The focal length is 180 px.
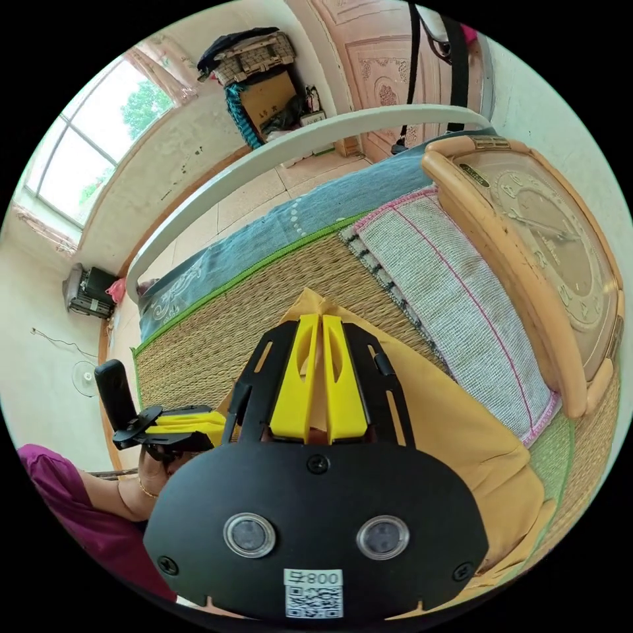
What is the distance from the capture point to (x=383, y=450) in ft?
0.15

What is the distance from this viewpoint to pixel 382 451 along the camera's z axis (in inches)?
1.83

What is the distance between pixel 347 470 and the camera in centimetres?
4.2

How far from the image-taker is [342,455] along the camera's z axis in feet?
0.15
